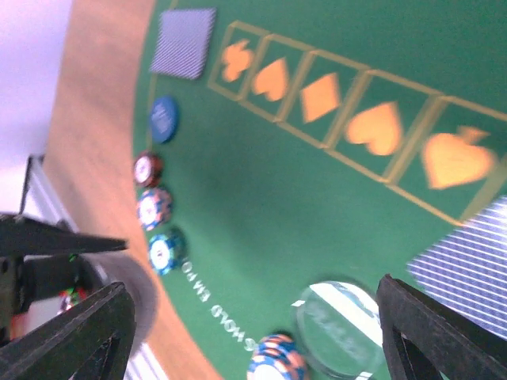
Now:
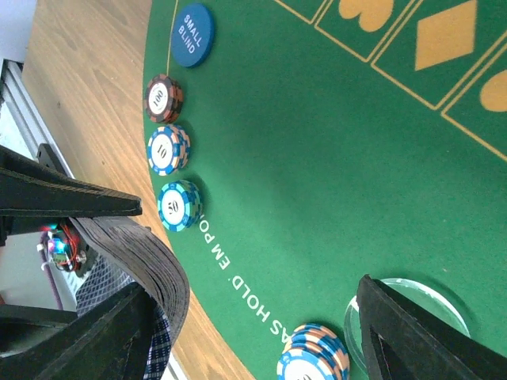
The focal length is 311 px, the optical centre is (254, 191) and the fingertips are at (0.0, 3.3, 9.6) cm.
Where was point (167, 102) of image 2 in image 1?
[149, 171]
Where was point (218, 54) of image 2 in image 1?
[182, 130]
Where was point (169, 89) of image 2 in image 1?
[151, 161]
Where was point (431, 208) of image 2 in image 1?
[337, 222]
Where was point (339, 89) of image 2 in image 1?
[264, 142]
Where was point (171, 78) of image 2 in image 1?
[153, 152]
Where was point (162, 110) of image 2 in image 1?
[146, 178]
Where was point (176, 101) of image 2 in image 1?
[156, 169]
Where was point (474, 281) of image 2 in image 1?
[374, 271]
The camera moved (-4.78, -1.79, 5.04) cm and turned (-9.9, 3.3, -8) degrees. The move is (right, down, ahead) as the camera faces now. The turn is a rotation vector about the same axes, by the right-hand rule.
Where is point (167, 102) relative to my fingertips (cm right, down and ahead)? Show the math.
Match in image 1: (149, 171)
Lens distortion: small
Without the rotation = (149, 171) rotated by (9.9, -3.3, 8) degrees = (133, 98)
Parallax in x = 133 - 167 = -34 px
Pixels from centre = 133 - 254 = -121 px
Depth = (focal length * move right - pixels from centre * move ahead) / parallax = (311 * (-4.78) - (-121) * 5.04) / (-34) = (-1486.58 - (-609.84)) / (-34) = -876.74 / (-34) = 25.8 cm
Right of the camera = (x - centre x) * depth / focal length = (167 - 254) * 25.8 / 311 = -7.2 cm
Down from the camera = (y - centre y) * depth / focal length = (102 - 191) * 25.8 / 311 = -7.4 cm
Offset = (right, down, depth) - fingertips = (-7.2, -7.4, 25.8) - (0.0, 3.3, 9.6) = (-7.2, -10.7, 16.2) cm
Between the fingers? no
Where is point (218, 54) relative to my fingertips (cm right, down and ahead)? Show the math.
Match in image 1: (182, 130)
Lens distortion: small
Without the rotation = (182, 130) rotated by (9.9, -3.3, 8) degrees = (172, 59)
Parallax in x = 172 - 218 = -46 px
Pixels from centre = 172 - 254 = -82 px
Depth = (focal length * move right - pixels from centre * move ahead) / parallax = (311 * (-4.78) - (-82) * 5.04) / (-46) = (-1486.58 - (-413.28)) / (-46) = -1073.3 / (-46) = 23.3 cm
Right of the camera = (x - centre x) * depth / focal length = (218 - 254) * 23.3 / 311 = -2.7 cm
Down from the camera = (y - centre y) * depth / focal length = (54 - 191) * 23.3 / 311 = -10.3 cm
Offset = (right, down, depth) - fingertips = (-2.7, -10.3, 23.3) - (0.0, 3.3, 9.6) = (-2.7, -13.6, 13.7) cm
Between the fingers? no
